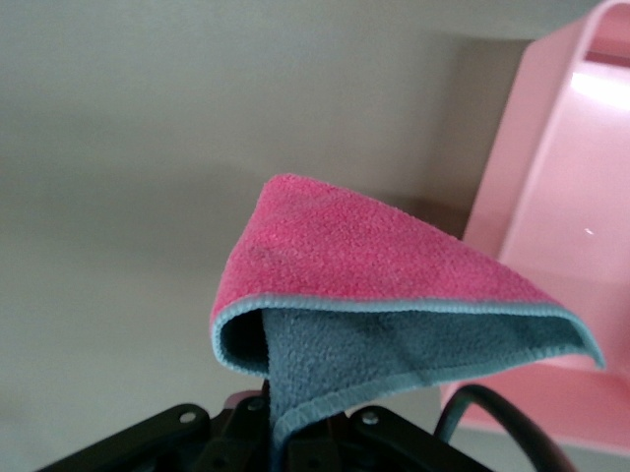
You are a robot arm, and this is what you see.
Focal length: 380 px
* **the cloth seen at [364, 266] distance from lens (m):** 0.157
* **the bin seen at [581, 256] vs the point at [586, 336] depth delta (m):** 0.227
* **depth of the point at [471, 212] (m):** 0.360
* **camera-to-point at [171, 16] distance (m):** 0.315
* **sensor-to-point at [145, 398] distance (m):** 0.468
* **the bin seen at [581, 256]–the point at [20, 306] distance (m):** 0.600
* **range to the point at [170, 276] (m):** 0.404
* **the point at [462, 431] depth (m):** 0.454
